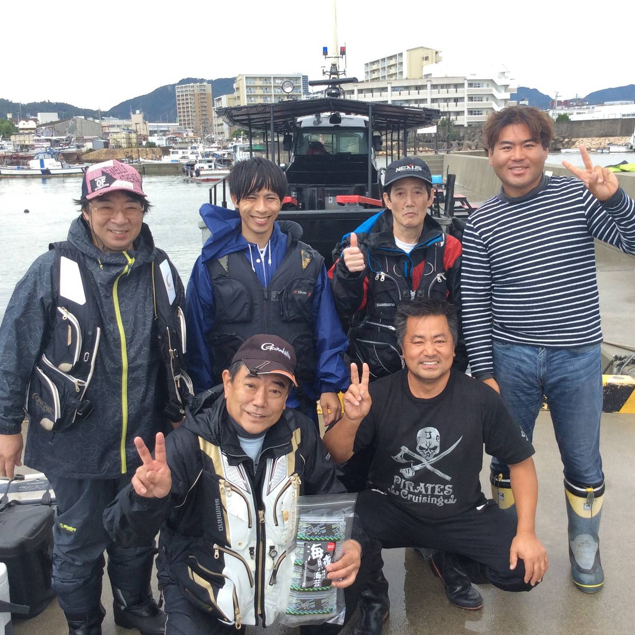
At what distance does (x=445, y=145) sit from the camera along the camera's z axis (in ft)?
154

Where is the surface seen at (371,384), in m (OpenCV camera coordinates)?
(0.23, 0.29, 2.43)

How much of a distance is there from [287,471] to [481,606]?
1134mm

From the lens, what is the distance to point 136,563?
2266mm

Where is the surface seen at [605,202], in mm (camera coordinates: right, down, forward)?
(1094, -438, 2119)

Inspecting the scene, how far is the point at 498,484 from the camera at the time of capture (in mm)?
2670

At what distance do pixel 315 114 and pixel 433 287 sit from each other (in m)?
5.36

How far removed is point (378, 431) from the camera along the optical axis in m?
2.33

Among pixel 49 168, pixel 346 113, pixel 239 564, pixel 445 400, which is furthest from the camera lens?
pixel 49 168

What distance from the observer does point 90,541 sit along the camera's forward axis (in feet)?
7.00

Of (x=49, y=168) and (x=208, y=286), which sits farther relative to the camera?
(x=49, y=168)

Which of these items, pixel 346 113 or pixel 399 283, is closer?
pixel 399 283

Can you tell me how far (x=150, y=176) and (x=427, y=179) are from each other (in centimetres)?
5981

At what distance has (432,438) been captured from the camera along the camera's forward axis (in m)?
2.28

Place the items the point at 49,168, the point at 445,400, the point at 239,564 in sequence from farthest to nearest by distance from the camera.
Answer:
1. the point at 49,168
2. the point at 445,400
3. the point at 239,564

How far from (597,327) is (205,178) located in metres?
45.5

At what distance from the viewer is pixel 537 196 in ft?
7.55

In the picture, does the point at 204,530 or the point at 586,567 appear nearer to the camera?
the point at 204,530

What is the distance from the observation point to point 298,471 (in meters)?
2.01

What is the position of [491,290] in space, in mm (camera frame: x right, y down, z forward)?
(761, -119, 2447)

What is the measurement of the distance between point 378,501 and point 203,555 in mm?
801

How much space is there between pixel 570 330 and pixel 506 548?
92cm

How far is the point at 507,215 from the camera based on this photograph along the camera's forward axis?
2334 mm
